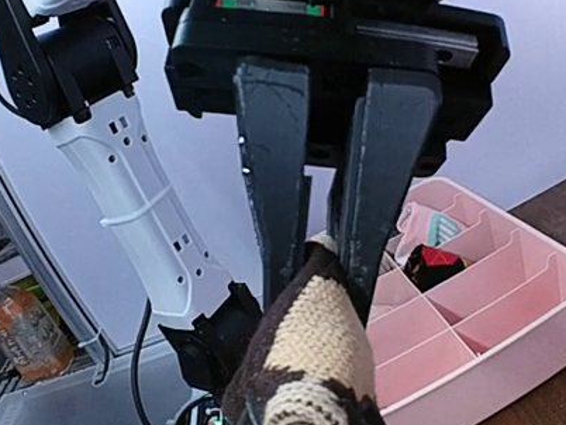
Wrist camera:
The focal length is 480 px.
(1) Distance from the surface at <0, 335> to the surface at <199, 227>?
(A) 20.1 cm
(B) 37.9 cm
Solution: (B)
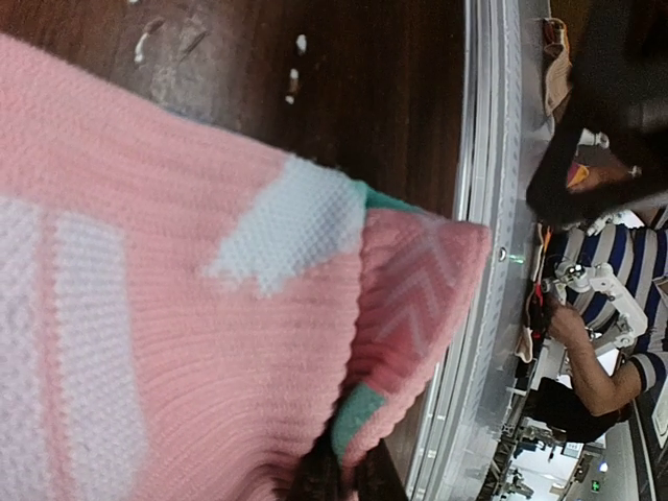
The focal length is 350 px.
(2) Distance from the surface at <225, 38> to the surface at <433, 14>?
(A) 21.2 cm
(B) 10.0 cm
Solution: (B)
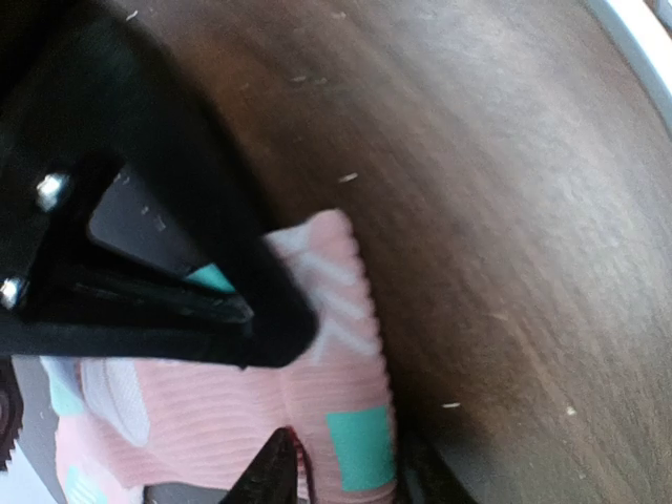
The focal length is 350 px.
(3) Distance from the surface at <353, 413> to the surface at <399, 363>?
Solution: 1.8 cm
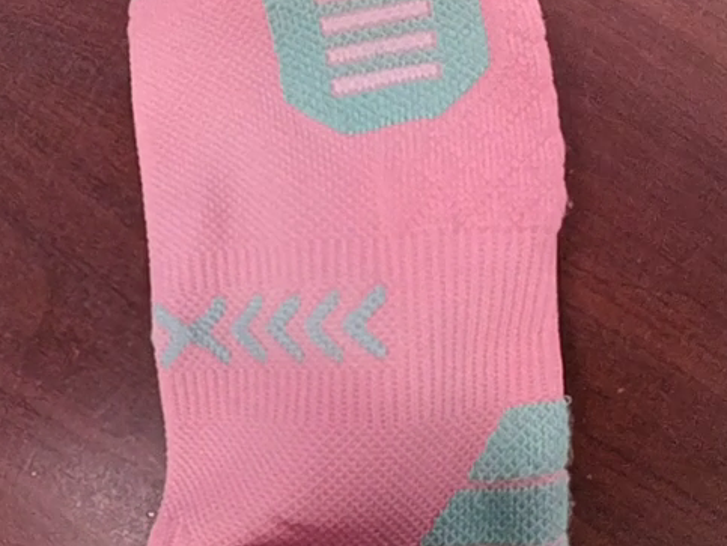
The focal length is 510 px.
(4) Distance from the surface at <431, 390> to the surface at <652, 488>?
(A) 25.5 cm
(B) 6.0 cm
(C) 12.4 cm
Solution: (B)
